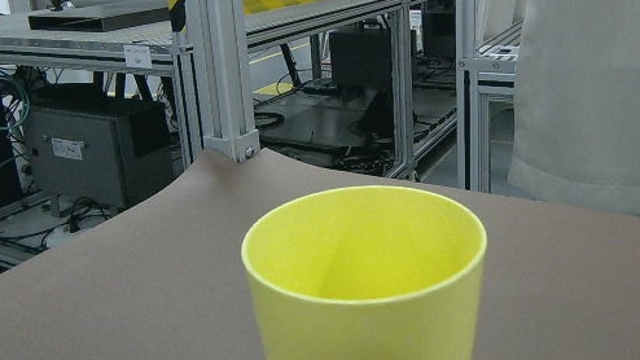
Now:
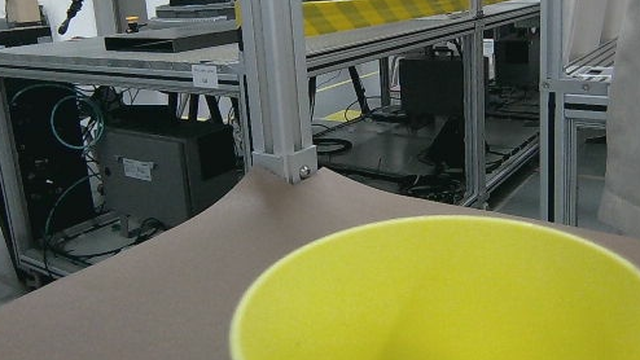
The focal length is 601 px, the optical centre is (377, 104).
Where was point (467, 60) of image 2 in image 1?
[394, 34]
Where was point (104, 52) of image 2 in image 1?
[29, 31]
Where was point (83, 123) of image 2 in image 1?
[5, 103]
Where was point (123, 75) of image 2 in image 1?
[53, 56]
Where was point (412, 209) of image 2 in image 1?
[343, 181]
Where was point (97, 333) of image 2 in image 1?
[91, 289]
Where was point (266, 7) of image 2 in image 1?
[213, 15]
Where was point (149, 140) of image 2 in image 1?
[79, 119]
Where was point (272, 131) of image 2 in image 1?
[221, 119]
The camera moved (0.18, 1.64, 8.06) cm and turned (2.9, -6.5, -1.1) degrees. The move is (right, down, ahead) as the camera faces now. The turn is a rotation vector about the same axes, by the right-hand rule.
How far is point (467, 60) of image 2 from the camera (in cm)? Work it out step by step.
Match in image 1: (394, 34)
Lens distortion: small
Without the rotation = (394, 34) rotated by (-2.9, 6.5, 1.1) degrees = (464, 65)
Parallax in y = 65 - 60 = 5 px, too small to triangulate
Depth by eye ~ 225.6 cm
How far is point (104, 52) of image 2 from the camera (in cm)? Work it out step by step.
Match in image 1: (29, 31)
Lens distortion: small
Without the rotation = (29, 31) rotated by (-2.9, 6.5, 1.1) degrees = (117, 59)
Parallax in x = 117 - 104 = 13 px
Pixels from centre = 117 - 377 = -260 px
Depth = (focal length * move right - pixels from centre * move ahead) / parallax = (601 * 0.18 - (-260) * 8.06) / 13 = (108.18 - (-2095.6)) / 13 = 2203.78 / 13 = 169.5 cm
